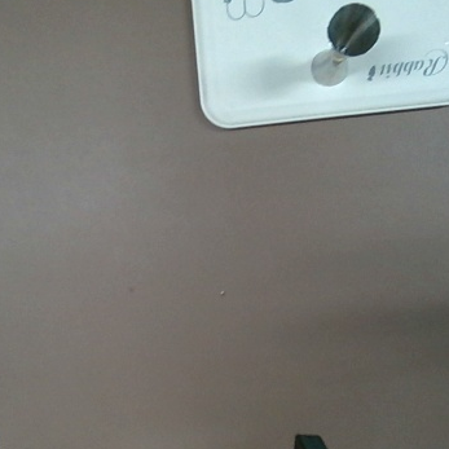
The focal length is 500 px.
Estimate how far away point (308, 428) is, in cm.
62.4
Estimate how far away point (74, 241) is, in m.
0.62
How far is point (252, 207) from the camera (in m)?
0.59
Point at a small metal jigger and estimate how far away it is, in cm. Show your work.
Position in the image: (356, 25)
Edge pixels: (327, 30), (356, 56)
Size in the image = √((356 - 327)² + (56 - 30)²) = 39 px
Actual size ≈ 3.5 cm
Depth = focal length × actual size / size in the image = 500 × 3.5 / 39 = 44.9 cm
